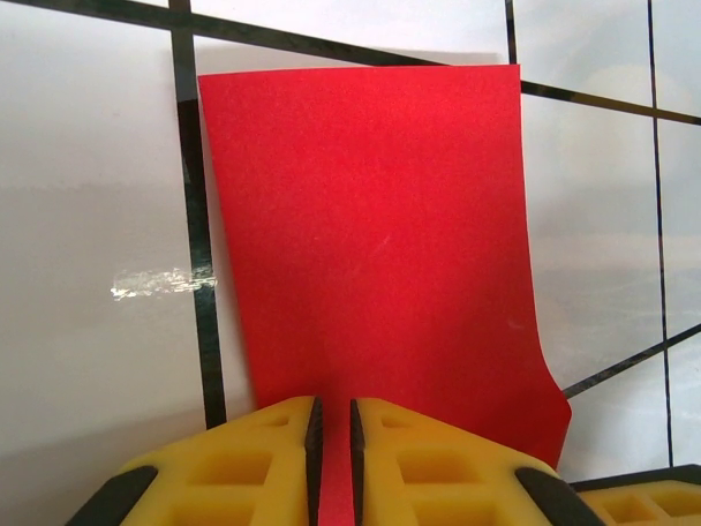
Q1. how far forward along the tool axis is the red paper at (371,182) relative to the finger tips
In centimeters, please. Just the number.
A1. 3.1

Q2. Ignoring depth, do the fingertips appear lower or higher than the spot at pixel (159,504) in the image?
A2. higher

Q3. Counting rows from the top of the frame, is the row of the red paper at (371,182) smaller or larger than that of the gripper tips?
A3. smaller

